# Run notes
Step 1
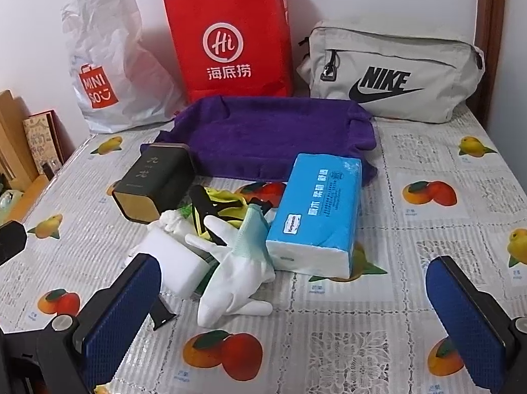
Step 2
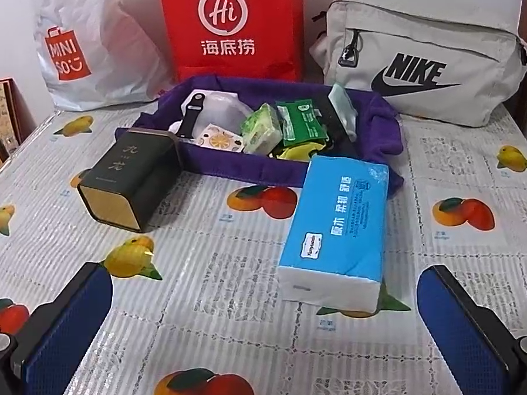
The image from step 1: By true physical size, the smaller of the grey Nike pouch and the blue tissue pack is the blue tissue pack.
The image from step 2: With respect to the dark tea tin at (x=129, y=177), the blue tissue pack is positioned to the right in the frame.
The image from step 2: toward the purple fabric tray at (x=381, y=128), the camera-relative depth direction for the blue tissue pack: farther
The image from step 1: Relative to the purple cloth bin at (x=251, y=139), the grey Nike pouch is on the right in the image.
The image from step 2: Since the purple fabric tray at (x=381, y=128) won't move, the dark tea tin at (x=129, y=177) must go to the right in the image to meet it.
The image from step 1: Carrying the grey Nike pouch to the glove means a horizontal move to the left in the frame.
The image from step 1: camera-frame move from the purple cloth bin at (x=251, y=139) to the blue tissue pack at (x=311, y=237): 9.5 centimeters to the right, 12.4 centimeters down and 25.4 centimeters back
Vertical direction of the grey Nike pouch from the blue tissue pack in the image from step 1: up
